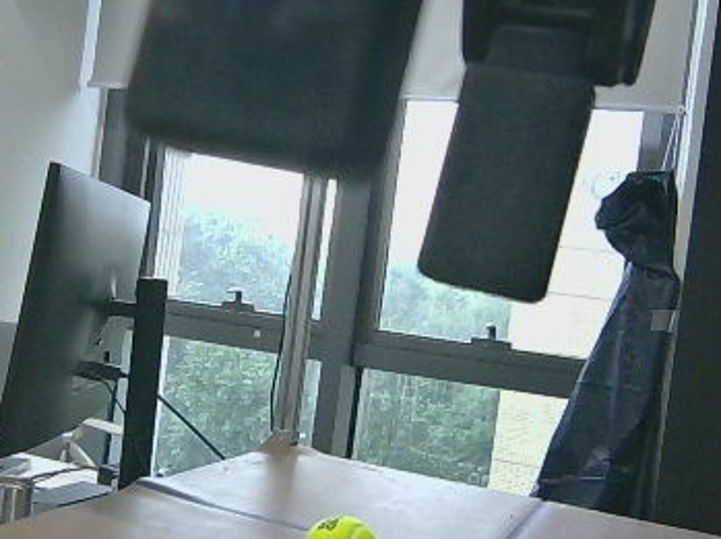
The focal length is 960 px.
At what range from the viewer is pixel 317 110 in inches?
4.37

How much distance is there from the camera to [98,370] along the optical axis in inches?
49.43

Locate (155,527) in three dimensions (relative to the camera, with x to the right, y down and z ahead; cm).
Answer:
(-19.9, 25.2, 92.3)

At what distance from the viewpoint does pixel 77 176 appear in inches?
41.59

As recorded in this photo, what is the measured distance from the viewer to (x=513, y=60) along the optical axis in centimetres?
20.8

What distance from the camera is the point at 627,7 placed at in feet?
0.637

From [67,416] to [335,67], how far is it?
114.7 cm

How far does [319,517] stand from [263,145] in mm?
977

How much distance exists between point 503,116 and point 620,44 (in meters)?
0.028

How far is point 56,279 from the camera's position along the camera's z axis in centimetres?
104.7

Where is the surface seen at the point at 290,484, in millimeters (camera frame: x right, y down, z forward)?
(-88, 268, 1189)

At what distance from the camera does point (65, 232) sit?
3.426ft

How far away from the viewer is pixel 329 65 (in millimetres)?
109

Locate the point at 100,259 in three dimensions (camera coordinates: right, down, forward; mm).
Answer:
(-331, -13, 1204)

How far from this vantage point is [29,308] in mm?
984

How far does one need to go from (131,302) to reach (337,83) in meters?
1.321

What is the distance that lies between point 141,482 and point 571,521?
528 millimetres
